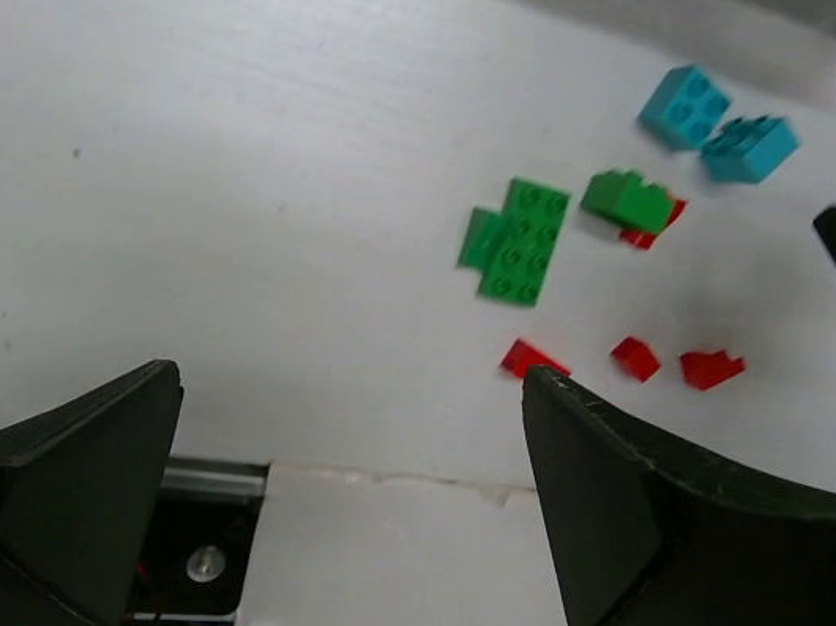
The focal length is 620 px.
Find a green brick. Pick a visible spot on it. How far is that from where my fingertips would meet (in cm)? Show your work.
Where the fingertips would meet: pixel (347, 376), depth ≈ 14.9 cm
Green brick: pixel (639, 205), depth ≈ 31.0 cm
Ahead = object depth - fingertip depth = 31.0 - 14.9 = 16.1 cm
Right of the fingertips ≈ 14.1 cm
Down from the fingertips ≈ -6.8 cm
Straight-line distance = √(ahead² + right² + down²) = √(16.1² + 14.1² + (-6.8)²) = 22.5 cm
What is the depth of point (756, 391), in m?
0.399
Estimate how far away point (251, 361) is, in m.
0.314
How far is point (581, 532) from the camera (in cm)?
10.7
